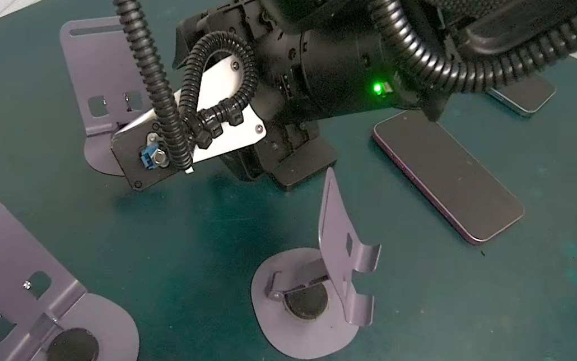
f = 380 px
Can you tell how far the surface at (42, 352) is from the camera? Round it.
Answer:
about 24 centimeters
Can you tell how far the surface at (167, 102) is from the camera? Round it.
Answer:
about 18 centimeters
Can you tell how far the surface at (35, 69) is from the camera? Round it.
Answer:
about 41 centimeters
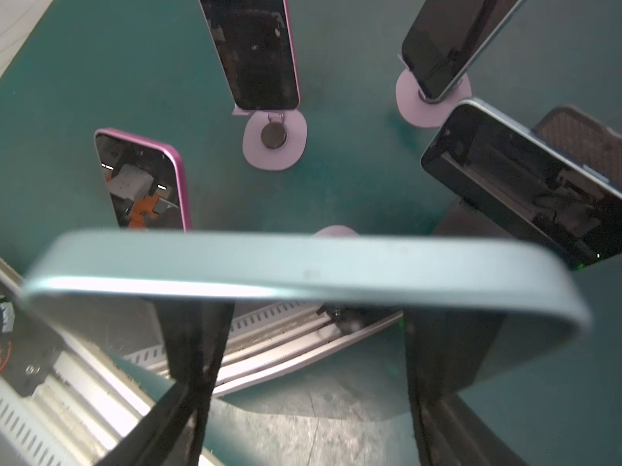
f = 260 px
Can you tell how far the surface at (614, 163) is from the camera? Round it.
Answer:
about 16 centimeters
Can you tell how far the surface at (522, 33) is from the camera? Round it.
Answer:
about 30 centimeters
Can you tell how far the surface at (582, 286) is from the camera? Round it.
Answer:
about 25 centimeters
